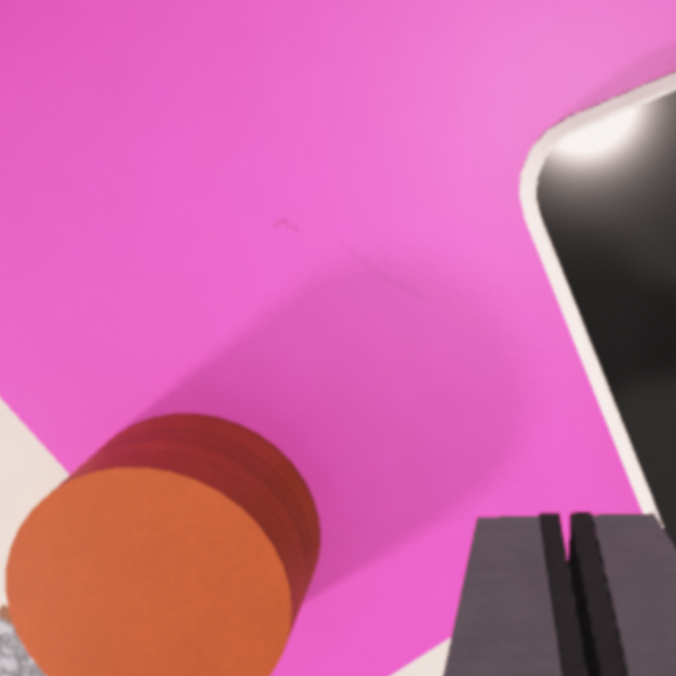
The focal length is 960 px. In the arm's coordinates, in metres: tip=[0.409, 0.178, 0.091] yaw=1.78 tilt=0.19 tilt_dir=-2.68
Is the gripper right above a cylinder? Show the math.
Cylinder: at (165, 569)
Going straight down, the gripper lands at: (543, 411)
Offset right in the image ≈ -0.052 m
Offset up in the image ≈ -0.014 m
Image right, in the arm's axes = (cos(yaw), sin(yaw)) = (cos(1.78), sin(1.78)) = (-0.208, 0.978)
Image up, in the arm's axes = (-sin(yaw), cos(yaw)) = (-0.978, -0.208)
Move = offset right · image right + offset up · image up = -0.052 · (-0.208, 0.978) + (-0.014) · (-0.978, -0.208) = (0.025, -0.048) m
Target = tip + move = (0.409, 0.178) + (0.025, -0.048) = (0.434, 0.130) m
Distance to move = √(0.025² + (-0.048)²) = 0.054 m
Lined up (within 0.02 m)? 0.054 ≥ 0.02, so no
